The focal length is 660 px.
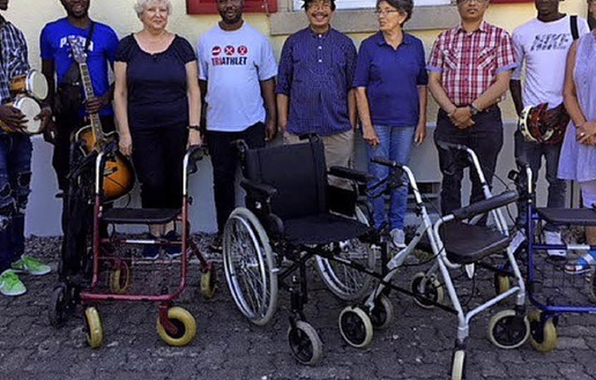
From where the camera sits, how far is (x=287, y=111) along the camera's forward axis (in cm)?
480

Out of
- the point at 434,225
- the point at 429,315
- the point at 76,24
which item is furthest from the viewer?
the point at 76,24

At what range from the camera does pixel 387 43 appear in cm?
460

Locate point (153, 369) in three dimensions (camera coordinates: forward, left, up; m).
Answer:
(3.40, 0.74, -0.92)

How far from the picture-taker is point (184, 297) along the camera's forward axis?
427 cm

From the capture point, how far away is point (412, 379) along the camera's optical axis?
326cm

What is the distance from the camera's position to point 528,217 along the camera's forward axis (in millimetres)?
3548

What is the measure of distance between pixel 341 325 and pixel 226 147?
1.86 metres

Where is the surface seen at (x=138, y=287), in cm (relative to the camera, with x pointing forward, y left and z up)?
(445, 107, -65)

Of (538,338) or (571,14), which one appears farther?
(571,14)

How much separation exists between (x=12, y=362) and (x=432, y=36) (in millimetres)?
3727

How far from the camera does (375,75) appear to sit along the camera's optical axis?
15.1 feet

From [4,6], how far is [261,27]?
1883 mm

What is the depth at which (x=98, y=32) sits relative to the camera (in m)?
4.63

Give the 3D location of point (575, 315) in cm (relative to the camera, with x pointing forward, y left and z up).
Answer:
(389, -162, -73)

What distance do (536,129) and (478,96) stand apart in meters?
0.44

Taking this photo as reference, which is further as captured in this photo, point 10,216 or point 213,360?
point 10,216

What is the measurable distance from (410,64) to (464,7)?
53 centimetres

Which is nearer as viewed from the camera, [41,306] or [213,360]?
[213,360]

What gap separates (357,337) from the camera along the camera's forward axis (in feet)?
11.5

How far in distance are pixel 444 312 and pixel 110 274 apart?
2.12m

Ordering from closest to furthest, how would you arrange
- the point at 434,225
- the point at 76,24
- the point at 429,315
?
the point at 434,225 → the point at 429,315 → the point at 76,24

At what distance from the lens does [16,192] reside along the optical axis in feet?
14.5
